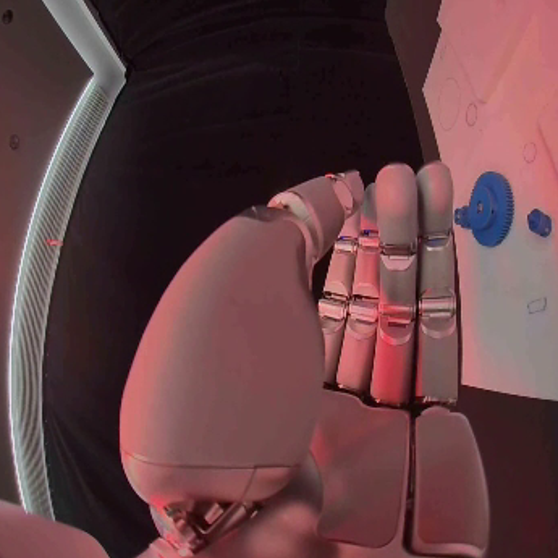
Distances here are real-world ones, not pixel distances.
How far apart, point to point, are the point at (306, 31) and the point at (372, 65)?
38.1 centimetres.
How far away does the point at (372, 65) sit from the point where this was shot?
64.6 centimetres.
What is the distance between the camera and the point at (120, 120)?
121.1 centimetres.
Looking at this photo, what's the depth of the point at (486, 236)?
15.3 centimetres.
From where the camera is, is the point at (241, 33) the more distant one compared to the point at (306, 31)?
Yes.
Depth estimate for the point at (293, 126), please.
68.7 centimetres.
